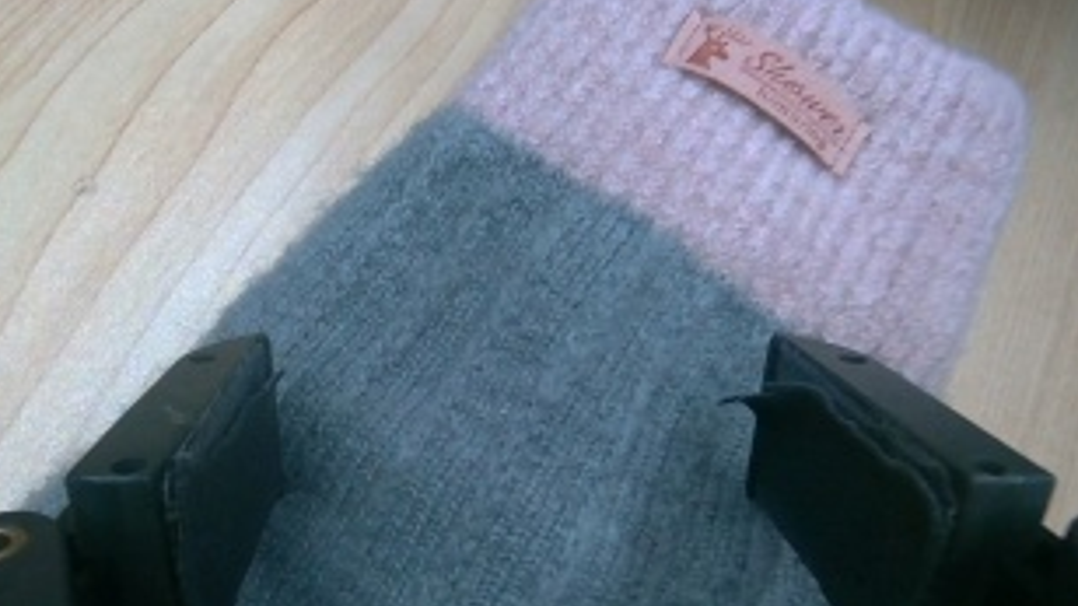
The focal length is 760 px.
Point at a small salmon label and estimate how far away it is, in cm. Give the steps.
Pixel: (764, 85)
Edge pixels: (683, 28), (860, 142)
Apparent size = √((860 - 683)² + (142 - 28)²) = 211 px
Actual size ≈ 3.1 cm
Depth = focal length · actual size / apparent size = 760 · 3.1 / 211 = 11.2 cm
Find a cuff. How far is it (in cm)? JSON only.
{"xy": [757, 176], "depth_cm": 10.9}
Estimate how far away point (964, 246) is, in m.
0.110
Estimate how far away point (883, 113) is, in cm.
11.2
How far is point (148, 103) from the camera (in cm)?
14.6
